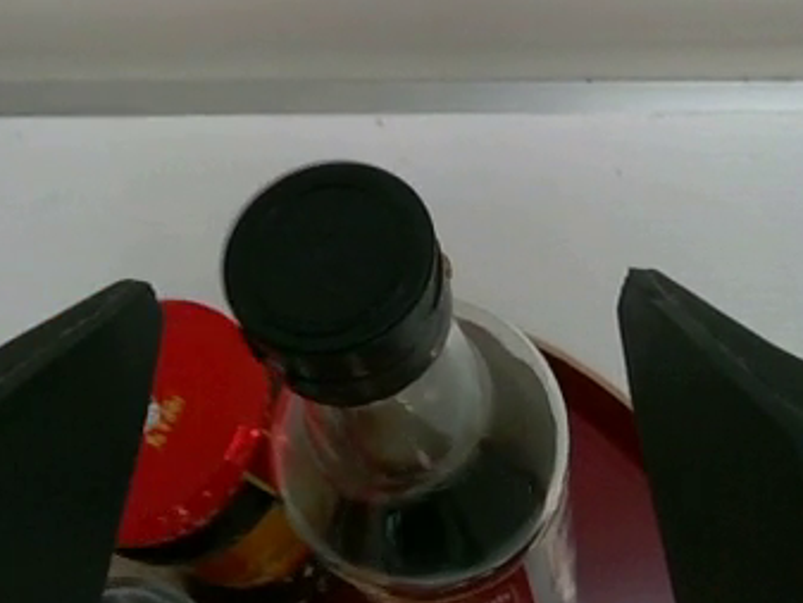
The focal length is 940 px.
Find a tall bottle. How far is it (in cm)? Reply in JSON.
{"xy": [422, 434], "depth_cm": 16.5}
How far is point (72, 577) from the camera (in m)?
0.113
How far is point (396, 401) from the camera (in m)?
0.150
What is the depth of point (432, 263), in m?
0.131
